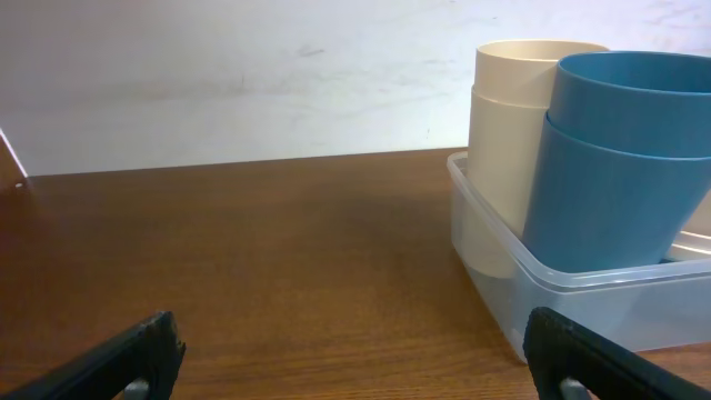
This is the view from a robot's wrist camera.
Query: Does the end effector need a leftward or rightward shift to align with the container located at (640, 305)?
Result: right
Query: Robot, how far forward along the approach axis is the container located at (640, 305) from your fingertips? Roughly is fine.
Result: about 11 centimetres
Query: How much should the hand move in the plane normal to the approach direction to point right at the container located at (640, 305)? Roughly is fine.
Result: right: 19 centimetres; down: 9 centimetres
